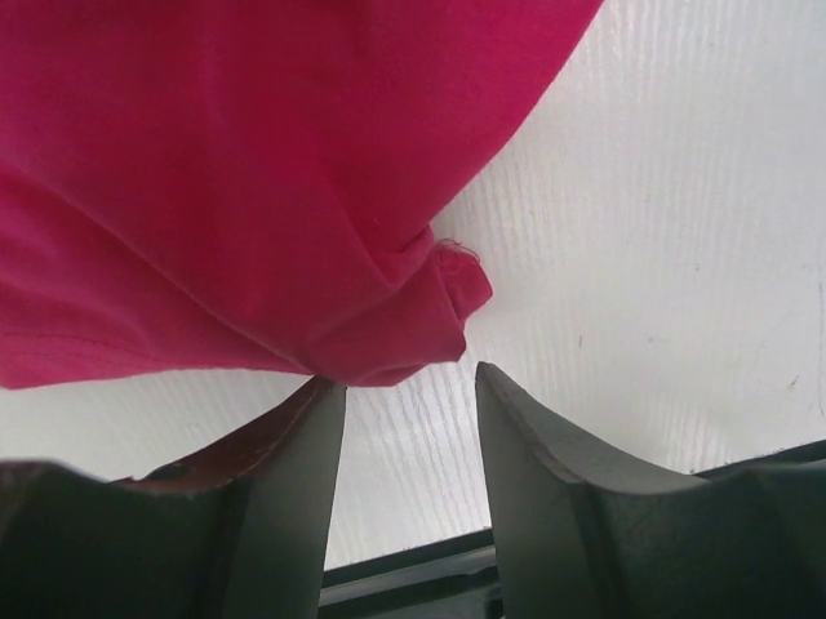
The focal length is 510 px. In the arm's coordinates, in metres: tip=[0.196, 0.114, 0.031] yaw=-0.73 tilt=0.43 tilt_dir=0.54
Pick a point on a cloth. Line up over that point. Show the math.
Cloth: pixel (227, 170)
Going straight down, the gripper lands at: (408, 368)
Error right in the picture: about -0.043 m
Error up in the picture: about 0.059 m
Picture right, in the arm's axes = (cos(yaw), sin(yaw)) = (cos(-0.73), sin(-0.73)) = (0.745, -0.667)
Picture up, in the arm's axes = (-sin(yaw), cos(yaw)) = (0.667, 0.745)
Move = error right * picture right + error up * picture up = -0.043 * (0.745, -0.667) + 0.059 * (0.667, 0.745) = (0.007, 0.073) m
New position = tip + move = (0.196, 0.114) + (0.007, 0.073) = (0.203, 0.187) m
Distance to move = sqrt(0.007^2 + 0.073^2) = 0.073 m
Lined up before the move (within 0.02 m)? 0.073 >= 0.02, so no
